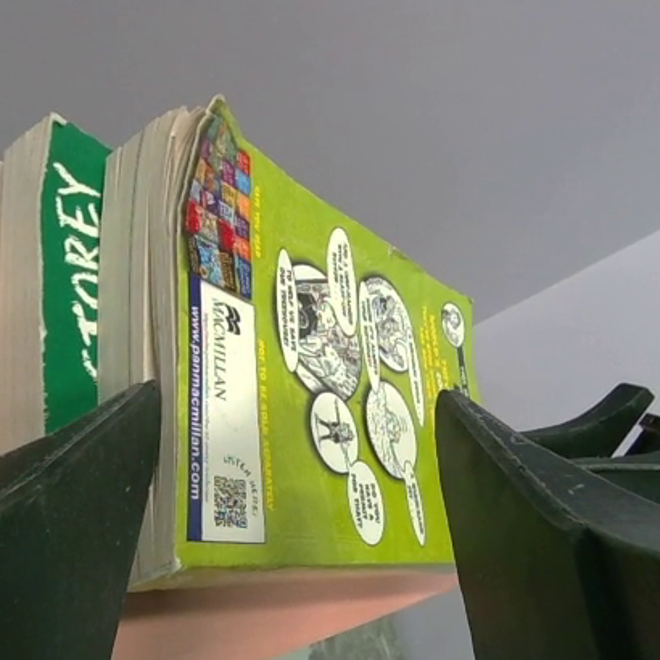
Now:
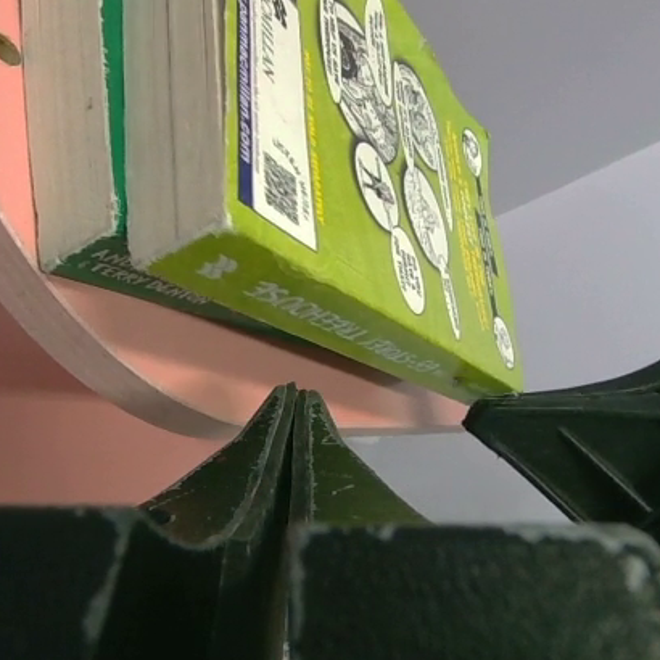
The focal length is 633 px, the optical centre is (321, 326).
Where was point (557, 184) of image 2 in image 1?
[565, 276]
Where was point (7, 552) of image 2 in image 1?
on the gripper
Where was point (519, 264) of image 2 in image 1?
[533, 357]
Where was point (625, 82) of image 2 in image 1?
[619, 185]
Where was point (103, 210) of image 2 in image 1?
hidden
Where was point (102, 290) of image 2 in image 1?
hidden
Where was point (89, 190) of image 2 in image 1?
hidden
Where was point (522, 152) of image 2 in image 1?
[525, 252]
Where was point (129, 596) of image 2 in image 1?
on the gripper
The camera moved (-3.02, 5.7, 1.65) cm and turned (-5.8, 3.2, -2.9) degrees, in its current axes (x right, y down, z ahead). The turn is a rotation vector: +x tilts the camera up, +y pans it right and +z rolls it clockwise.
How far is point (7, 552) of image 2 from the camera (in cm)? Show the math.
In image 1: it moves with the camera, so can't triangulate
Depth by eye ≈ 3.2 cm
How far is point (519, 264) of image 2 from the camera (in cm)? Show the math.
In image 1: (533, 357)
Lens distortion: small
With the camera's turn undone = (533, 357) rotated by (5.8, -3.2, 2.9) degrees = (494, 303)
Disparity in y = 303 - 264 = 39 px
Pixels from centre = 303 - 326 = -23 px
Depth = (focal length · move down - pixels from centre · move ahead) / disparity = (633 · 5.7 - (-23) · 1.65) / 39 = (3608.1 - (-37.95)) / 39 = 3646.05 / 39 = 93.5 cm
